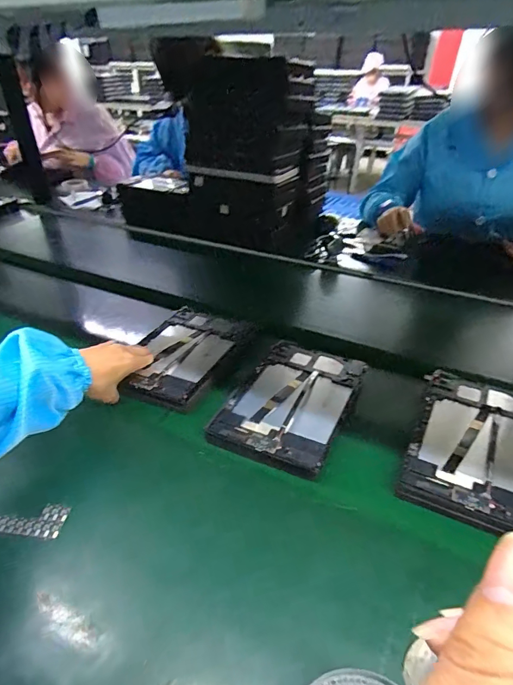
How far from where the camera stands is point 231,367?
61.0cm

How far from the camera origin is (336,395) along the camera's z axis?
562 mm

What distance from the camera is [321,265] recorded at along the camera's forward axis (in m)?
0.982

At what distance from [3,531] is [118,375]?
224mm

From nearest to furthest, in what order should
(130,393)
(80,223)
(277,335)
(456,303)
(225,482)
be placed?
1. (225,482)
2. (130,393)
3. (277,335)
4. (456,303)
5. (80,223)

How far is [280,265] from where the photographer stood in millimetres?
1003

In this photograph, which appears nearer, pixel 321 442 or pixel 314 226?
pixel 321 442

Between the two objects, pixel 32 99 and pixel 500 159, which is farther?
pixel 32 99

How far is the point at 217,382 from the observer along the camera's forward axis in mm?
583

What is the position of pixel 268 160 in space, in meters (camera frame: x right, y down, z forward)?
(0.021, -0.375, 0.969)

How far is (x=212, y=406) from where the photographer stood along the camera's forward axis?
0.539 meters

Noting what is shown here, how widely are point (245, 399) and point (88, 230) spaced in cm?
86.0

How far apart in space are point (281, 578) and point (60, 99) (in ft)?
5.535

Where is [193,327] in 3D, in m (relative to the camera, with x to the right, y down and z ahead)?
(-0.109, -0.015, 0.695)

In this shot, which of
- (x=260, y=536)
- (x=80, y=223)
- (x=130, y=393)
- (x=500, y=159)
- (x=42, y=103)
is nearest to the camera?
(x=260, y=536)

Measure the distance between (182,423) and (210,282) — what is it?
54.7cm

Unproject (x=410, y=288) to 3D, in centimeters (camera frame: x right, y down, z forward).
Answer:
(32.4, -9.9, 91.7)

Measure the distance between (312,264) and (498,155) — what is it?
0.503m

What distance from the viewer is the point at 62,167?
160.8 centimetres

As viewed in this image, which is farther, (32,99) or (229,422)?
(32,99)

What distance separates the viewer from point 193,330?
69.0 cm

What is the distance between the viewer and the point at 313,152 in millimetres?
1067

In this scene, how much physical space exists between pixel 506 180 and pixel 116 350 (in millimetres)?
1003
